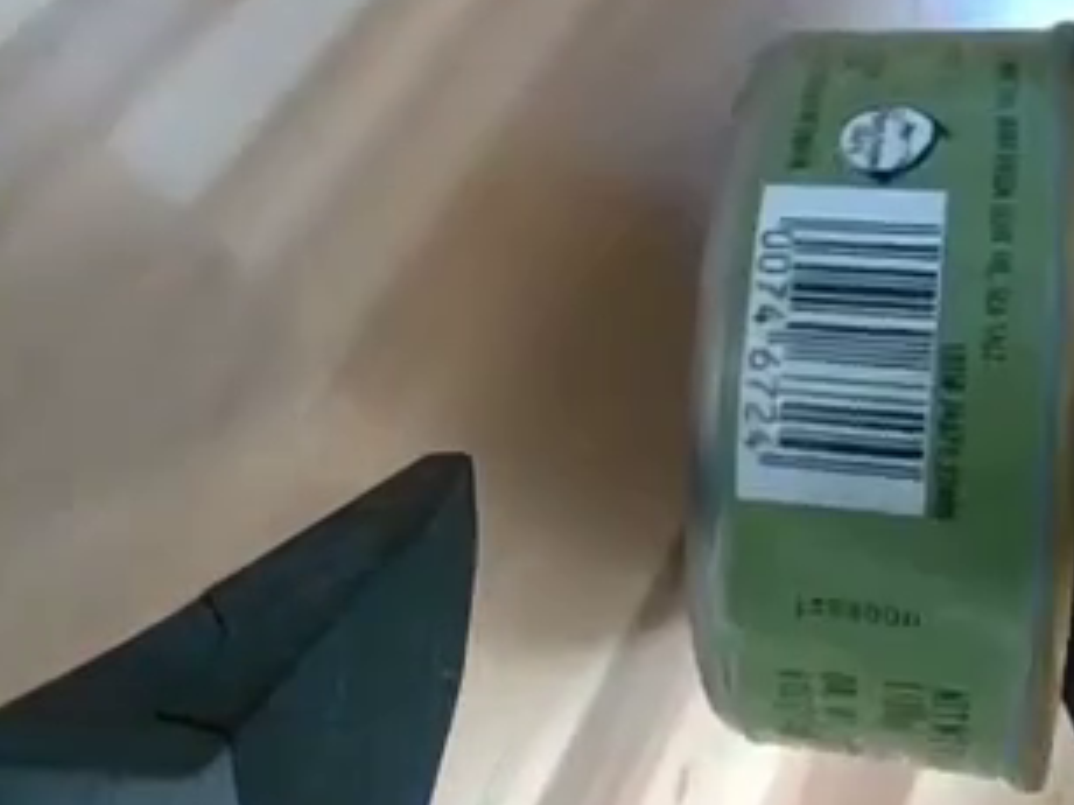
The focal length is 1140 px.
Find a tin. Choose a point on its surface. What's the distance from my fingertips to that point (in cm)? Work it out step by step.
Where the fingertips would meet: at (758, 498), depth ≈ 10.9 cm
Tin: at (893, 404), depth ≈ 9.0 cm
Ahead = object depth − fingertip depth = 9.0 − 10.9 = -1.9 cm
Right of the fingertips ≈ 0.9 cm
Down from the fingertips ≈ -1.1 cm
Total distance = √(ahead² + right² + down²) = √((-1.9)² + 0.9² + (-1.1)²) = 2.4 cm
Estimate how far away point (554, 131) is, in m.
0.133
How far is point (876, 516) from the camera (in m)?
0.090
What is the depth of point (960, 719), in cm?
9.3
